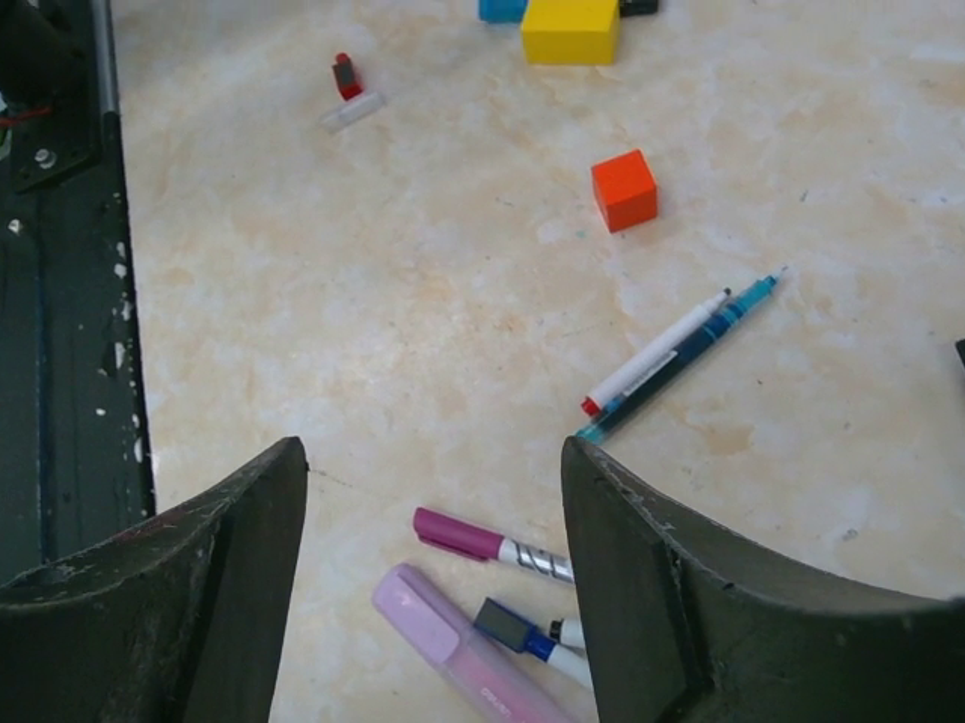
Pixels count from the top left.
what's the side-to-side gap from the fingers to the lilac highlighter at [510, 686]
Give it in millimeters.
Right by 27 millimeters
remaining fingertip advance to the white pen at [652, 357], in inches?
Around 4.4 inches
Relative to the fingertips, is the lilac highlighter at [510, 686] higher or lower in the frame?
Lower
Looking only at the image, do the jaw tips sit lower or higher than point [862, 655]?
Higher
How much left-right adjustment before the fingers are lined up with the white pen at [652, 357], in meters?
Right by 0.095 meters
